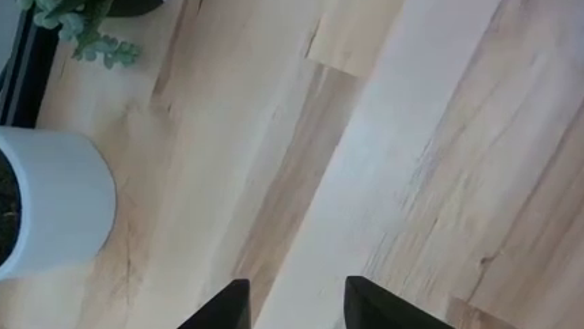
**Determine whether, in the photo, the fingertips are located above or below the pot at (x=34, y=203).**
below

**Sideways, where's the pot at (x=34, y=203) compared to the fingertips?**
5.5 inches left

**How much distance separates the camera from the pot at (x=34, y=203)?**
10.1 inches

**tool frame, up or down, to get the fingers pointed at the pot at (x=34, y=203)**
down

